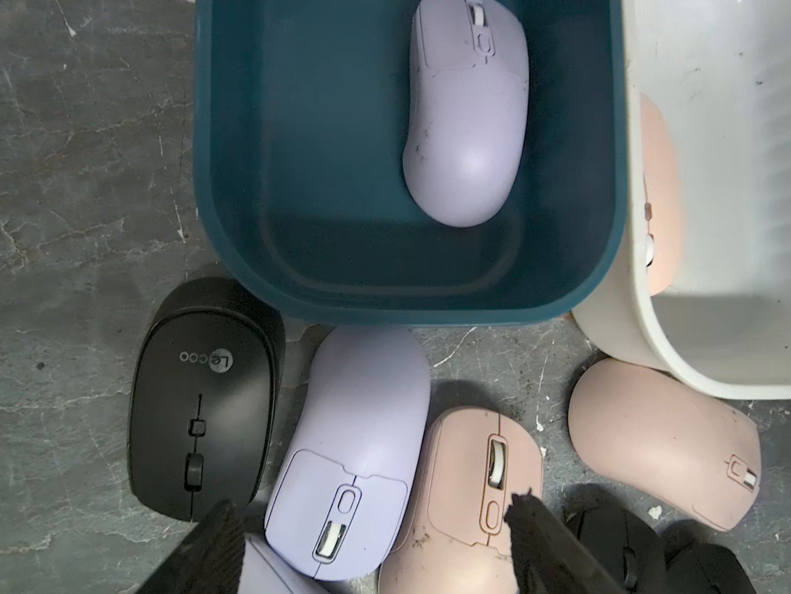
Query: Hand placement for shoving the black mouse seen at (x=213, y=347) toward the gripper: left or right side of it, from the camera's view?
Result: left
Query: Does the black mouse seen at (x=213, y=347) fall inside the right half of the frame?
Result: no
